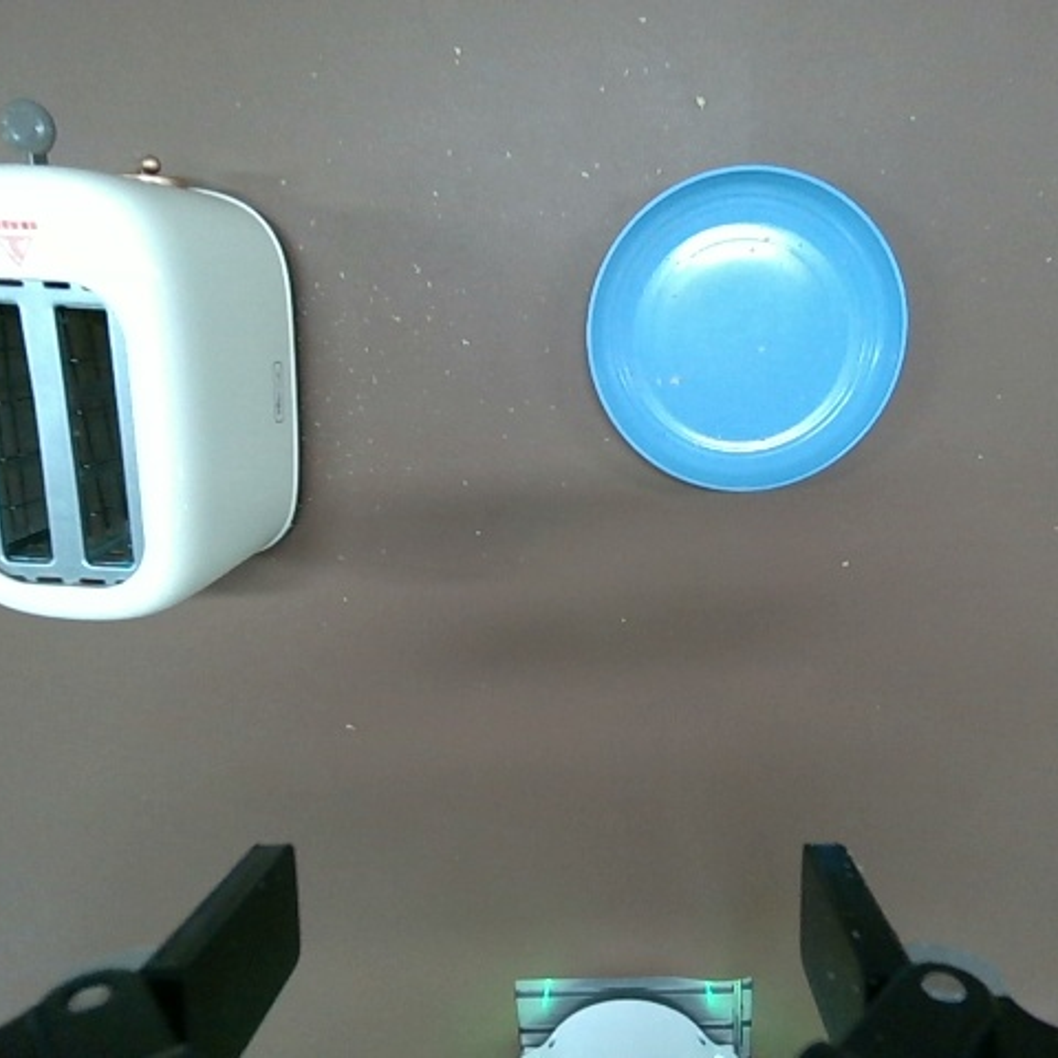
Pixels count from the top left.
**Does the blue plate stretch wider than 10 cm? Return a boolean.**
true

**Depth-wise, the blue plate or the toaster: which comes first?**
the toaster

